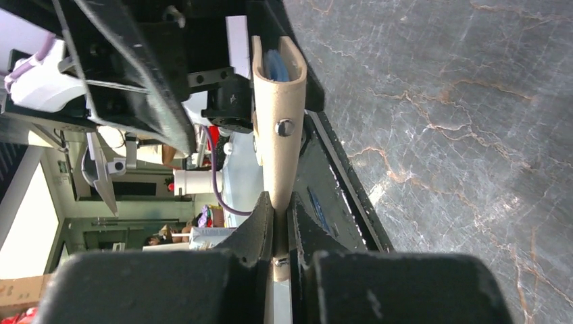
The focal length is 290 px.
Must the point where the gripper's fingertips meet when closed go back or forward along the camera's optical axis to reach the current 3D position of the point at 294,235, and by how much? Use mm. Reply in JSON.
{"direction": "back", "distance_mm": 61}

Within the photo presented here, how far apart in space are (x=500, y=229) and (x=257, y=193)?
0.526m

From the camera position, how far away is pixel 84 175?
693 millimetres

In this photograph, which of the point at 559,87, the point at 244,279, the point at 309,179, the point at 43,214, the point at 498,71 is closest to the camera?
the point at 244,279

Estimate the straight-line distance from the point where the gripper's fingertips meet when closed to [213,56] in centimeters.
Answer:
12.7

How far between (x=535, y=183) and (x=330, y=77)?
0.965 feet

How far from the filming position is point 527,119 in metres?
0.195

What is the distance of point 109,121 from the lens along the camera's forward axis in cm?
16.0

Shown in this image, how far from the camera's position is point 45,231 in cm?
406.1

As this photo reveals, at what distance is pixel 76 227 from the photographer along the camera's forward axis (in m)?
4.428

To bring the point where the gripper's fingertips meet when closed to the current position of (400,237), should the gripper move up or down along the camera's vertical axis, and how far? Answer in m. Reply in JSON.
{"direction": "down", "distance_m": 0.057}

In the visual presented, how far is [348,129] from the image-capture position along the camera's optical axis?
0.381 m

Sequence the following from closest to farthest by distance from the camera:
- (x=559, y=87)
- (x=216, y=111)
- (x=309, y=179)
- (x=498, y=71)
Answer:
(x=559, y=87) < (x=498, y=71) < (x=309, y=179) < (x=216, y=111)

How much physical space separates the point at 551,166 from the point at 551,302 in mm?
83

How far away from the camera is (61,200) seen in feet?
14.151

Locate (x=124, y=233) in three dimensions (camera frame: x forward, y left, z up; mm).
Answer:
(4721, 2612, -1152)

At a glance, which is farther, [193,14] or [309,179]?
[309,179]

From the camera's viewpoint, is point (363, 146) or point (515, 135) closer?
point (515, 135)

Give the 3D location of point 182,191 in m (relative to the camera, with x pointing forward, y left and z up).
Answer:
(0.977, 0.345, -0.094)

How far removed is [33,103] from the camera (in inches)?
15.51

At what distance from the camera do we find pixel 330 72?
0.429 m

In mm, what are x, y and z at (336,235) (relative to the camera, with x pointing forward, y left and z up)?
(388, -69, -97)

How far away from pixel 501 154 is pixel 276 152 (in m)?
0.189

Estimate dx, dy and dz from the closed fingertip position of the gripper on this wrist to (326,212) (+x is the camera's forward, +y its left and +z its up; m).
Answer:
(0.263, -0.059, -0.053)

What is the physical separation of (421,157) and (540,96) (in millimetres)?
100

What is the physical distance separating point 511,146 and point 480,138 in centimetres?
2.3

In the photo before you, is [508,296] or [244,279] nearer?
[244,279]
